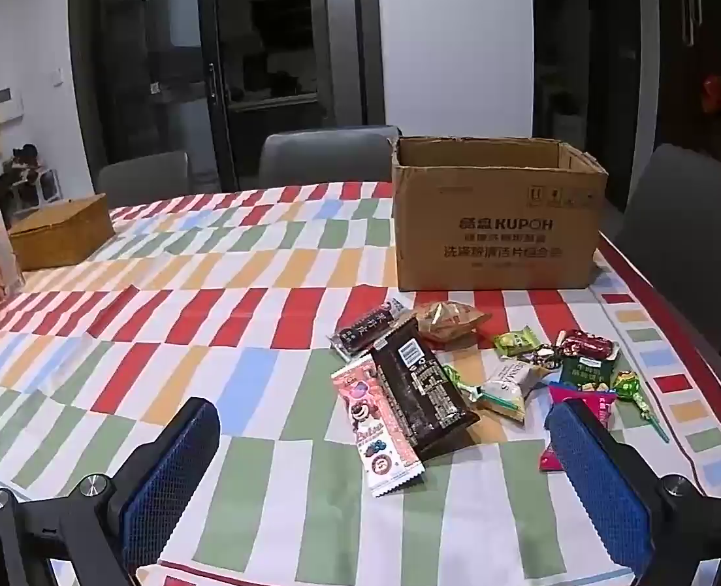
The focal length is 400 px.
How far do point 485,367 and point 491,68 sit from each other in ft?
4.55

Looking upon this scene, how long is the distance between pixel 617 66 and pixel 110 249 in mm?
3408

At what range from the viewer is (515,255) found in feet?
1.36

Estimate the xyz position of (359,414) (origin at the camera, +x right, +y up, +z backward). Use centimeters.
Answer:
(-0.1, -9.2, -29.5)

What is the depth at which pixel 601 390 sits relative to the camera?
28.3cm

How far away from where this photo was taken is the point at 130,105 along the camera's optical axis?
1633mm

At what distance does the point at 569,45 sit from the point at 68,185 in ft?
13.71

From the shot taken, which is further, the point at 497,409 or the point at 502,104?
the point at 502,104

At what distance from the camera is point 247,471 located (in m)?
0.27

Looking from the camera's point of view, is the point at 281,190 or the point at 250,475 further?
the point at 281,190

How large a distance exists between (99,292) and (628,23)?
11.076 feet

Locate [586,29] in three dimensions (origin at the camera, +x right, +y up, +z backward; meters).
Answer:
(1.971, 2.350, -2.569)

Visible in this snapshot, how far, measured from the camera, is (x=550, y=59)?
3.24m

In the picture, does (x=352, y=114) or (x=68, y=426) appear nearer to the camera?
(x=68, y=426)

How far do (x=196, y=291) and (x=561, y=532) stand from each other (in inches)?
19.13

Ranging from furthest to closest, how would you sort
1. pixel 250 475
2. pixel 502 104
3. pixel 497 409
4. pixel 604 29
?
pixel 604 29 > pixel 502 104 > pixel 497 409 > pixel 250 475

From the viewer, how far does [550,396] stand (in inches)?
11.82

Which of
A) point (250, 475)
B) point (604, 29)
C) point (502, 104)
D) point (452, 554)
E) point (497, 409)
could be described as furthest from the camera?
point (604, 29)

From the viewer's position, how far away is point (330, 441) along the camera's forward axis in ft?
0.95

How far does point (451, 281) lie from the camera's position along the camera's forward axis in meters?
0.45

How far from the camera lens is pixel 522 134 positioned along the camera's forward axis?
4.674 feet

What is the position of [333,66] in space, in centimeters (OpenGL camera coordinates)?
(-13.2, 99.3, -157.1)

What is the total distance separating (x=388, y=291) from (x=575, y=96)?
3696 millimetres
